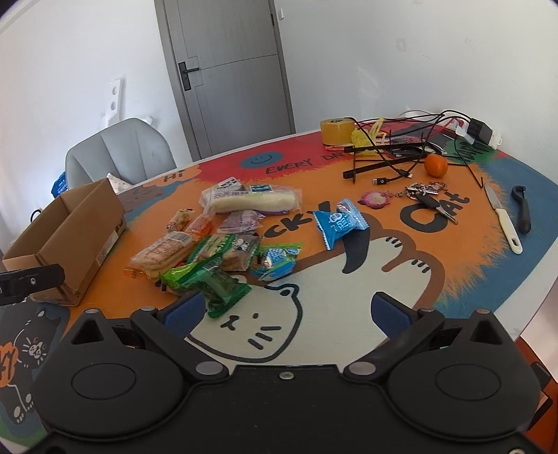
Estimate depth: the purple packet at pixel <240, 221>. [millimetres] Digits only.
307
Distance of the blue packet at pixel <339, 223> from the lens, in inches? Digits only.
11.0
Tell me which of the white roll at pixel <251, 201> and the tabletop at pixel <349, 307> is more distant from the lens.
white roll
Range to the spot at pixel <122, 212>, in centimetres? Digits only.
38.0
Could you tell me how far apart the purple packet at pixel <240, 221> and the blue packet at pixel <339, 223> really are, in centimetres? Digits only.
11.6
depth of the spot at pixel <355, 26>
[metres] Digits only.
0.796
